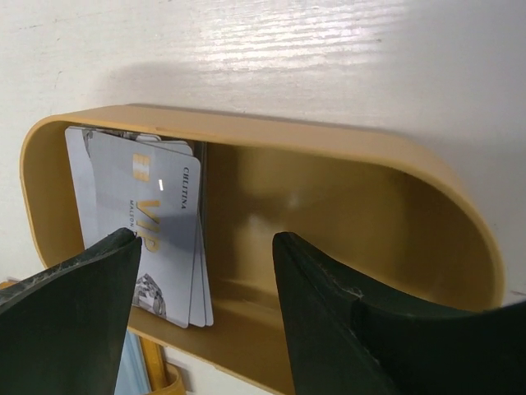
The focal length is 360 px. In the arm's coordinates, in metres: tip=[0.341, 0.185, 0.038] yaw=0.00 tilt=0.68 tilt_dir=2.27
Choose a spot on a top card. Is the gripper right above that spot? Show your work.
Top card: pixel (149, 214)
Where the gripper would land: (205, 239)
Gap right in the image ≈ -0.024 m
Gap up in the image ≈ 0.008 m
Image right, in the arm's axes = (cos(yaw), sin(yaw)) = (cos(0.00), sin(0.00)) = (1.000, 0.000)
Image up, in the arm's axes = (-sin(yaw), cos(yaw)) = (0.000, 1.000)
Move = gap right * image right + gap up * image up = -0.024 * (1.000, 0.000) + 0.008 * (0.000, 1.000) = (-0.024, 0.008) m
Target = tip + move = (0.341, 0.185) + (-0.024, 0.008) = (0.317, 0.193) m
Length of the move = sqrt((-0.024)^2 + 0.008^2) = 0.025 m
Lined up (within 0.02 m)? 0.025 >= 0.02, so no
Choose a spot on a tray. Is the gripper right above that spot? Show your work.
Tray: pixel (260, 136)
Where the gripper would land: (205, 239)
Gap right in the image ≈ 0.024 m
Gap up in the image ≈ 0.048 m
Image right, in the arm's axes = (cos(yaw), sin(yaw)) = (cos(0.00), sin(0.00)) = (1.000, 0.000)
Image up, in the arm's axes = (-sin(yaw), cos(yaw)) = (0.000, 1.000)
Move = gap right * image right + gap up * image up = 0.024 * (1.000, 0.000) + 0.048 * (0.000, 1.000) = (0.024, 0.048) m
Target = tip + move = (0.341, 0.185) + (0.024, 0.048) = (0.365, 0.233) m
Length of the move = sqrt(0.024^2 + 0.048^2) = 0.054 m
Lined up (within 0.02 m)? 0.054 >= 0.02, so no
